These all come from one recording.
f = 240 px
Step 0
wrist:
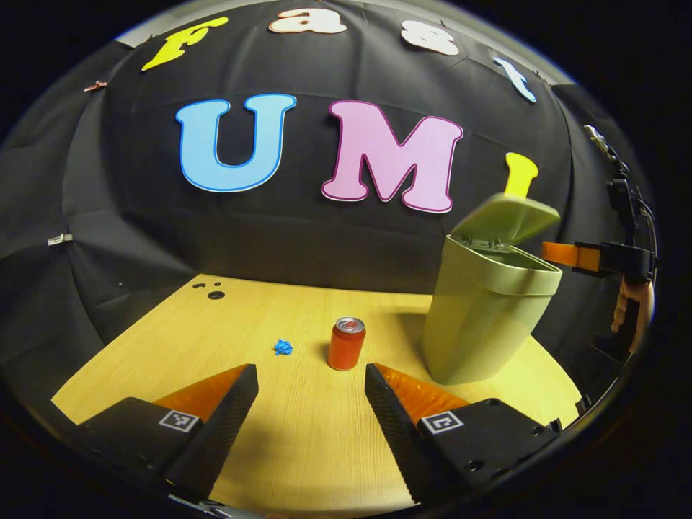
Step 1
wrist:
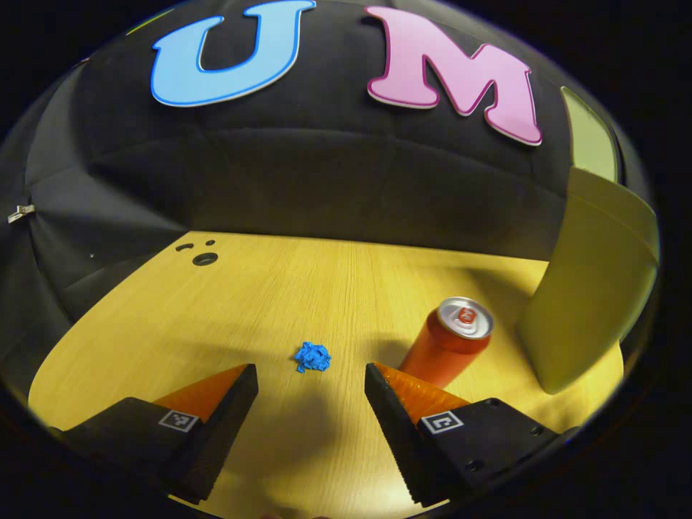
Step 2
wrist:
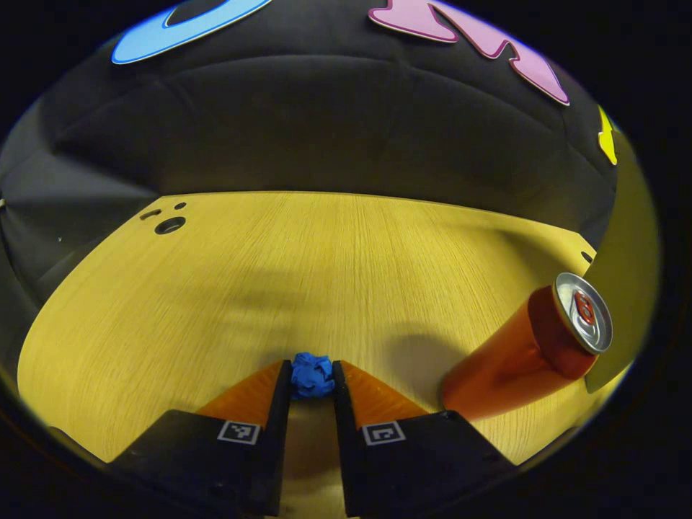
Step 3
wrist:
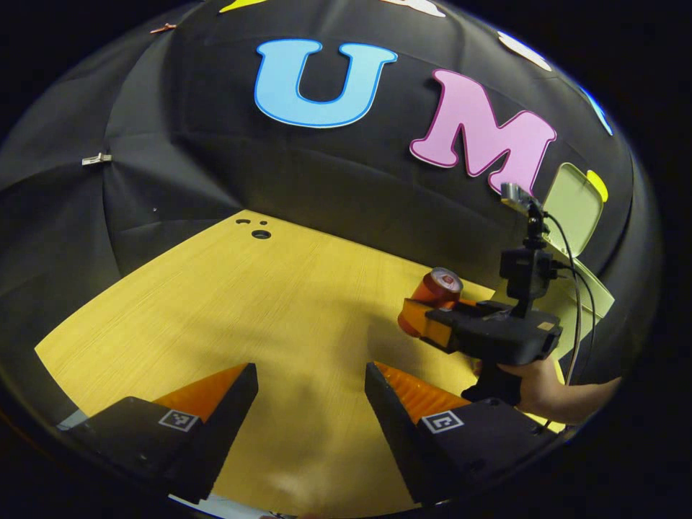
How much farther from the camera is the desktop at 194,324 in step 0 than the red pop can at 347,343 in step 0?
2.8 inches more distance.
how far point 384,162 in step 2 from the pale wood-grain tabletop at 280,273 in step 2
I'd say 9.4 inches.
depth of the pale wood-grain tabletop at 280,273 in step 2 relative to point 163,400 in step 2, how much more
My estimate is 4.8 inches.
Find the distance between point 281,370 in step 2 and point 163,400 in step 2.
About 3.8 inches.
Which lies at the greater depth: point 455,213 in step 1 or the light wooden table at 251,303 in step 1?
Looks like point 455,213 in step 1.
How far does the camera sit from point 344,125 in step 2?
Close to 10.4 inches.
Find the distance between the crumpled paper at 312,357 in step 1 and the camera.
About 8.6 inches.
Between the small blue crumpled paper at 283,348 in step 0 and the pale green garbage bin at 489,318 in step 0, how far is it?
Estimated: 15.3 inches.
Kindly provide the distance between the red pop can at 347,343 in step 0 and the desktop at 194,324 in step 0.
Approximately 14.7 inches.
